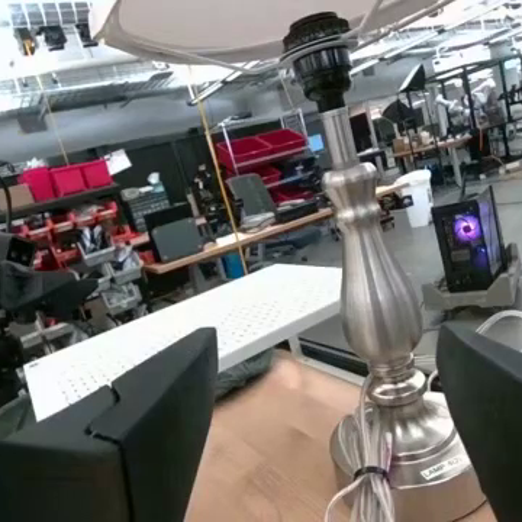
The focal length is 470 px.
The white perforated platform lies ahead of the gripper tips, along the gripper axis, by 0.319 m.
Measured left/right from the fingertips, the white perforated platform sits 0.018 m to the left.
